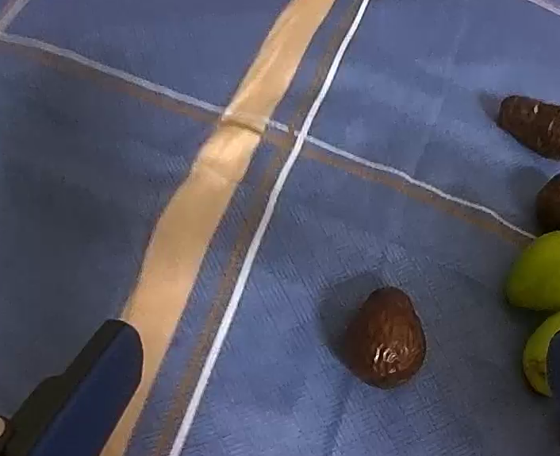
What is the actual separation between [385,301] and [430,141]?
107 millimetres

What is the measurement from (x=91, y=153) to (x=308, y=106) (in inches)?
4.78

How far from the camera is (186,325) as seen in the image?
0.21 meters

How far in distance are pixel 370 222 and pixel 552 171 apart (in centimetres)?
12.1

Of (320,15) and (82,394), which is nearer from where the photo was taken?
(82,394)

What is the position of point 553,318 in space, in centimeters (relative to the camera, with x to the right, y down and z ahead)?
(12.1, 4.4, 19.2)

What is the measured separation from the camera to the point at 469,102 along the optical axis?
272 millimetres

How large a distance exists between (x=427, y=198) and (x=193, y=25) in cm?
18.0

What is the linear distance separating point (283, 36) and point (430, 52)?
95 mm

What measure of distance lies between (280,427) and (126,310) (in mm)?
83

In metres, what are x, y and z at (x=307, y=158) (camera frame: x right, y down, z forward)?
(0.014, -0.036, 0.249)

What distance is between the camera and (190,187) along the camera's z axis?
23.7 centimetres

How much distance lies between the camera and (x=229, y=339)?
0.679ft

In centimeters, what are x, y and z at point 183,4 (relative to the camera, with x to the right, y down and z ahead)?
(-6.8, -14.7, 29.7)

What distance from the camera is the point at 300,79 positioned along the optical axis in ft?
0.89

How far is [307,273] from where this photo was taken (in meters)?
0.22

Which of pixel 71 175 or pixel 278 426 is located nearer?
pixel 278 426

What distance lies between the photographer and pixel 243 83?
0.879 feet

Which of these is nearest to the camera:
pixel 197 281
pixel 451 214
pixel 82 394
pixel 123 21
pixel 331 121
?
pixel 82 394

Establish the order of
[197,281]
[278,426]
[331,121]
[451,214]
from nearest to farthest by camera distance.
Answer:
[278,426] < [197,281] < [451,214] < [331,121]

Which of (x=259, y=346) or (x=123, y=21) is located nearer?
(x=259, y=346)

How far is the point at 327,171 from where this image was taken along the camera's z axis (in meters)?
0.25

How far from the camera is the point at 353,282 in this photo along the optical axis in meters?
0.22
